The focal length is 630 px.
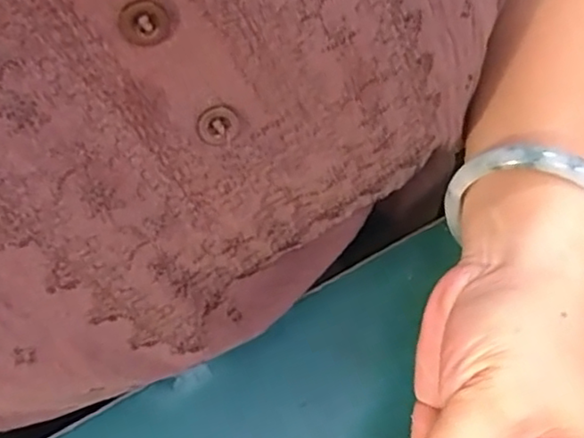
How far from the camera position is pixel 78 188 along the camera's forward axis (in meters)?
0.188

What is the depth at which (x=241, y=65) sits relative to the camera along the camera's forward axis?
0.188 meters

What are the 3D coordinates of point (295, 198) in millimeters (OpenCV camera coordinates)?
(2, -7, 217)

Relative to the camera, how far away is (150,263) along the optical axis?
20.3 cm

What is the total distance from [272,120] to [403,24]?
0.051 metres

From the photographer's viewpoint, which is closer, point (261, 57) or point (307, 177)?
point (261, 57)

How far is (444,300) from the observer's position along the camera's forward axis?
22.3 centimetres

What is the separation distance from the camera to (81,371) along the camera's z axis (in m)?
0.216

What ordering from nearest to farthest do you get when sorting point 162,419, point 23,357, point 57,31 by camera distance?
point 57,31, point 23,357, point 162,419

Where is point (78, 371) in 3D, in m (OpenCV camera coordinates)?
(-0.070, 0.051, 0.216)

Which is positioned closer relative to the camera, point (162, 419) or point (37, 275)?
point (37, 275)

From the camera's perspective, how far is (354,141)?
212 millimetres

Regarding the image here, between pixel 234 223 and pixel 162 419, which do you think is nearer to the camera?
pixel 234 223

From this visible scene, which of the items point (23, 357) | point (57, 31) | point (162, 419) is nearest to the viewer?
point (57, 31)

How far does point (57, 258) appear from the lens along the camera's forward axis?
191 millimetres

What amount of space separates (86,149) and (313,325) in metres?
0.164

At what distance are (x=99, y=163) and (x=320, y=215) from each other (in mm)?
81

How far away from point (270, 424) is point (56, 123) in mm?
181

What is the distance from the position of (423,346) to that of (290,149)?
0.289ft

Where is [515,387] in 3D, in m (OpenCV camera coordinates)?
(0.066, 0.049, 0.178)

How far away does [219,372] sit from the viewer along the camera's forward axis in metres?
0.310

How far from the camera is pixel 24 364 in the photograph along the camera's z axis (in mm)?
204

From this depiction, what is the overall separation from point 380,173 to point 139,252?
89 millimetres
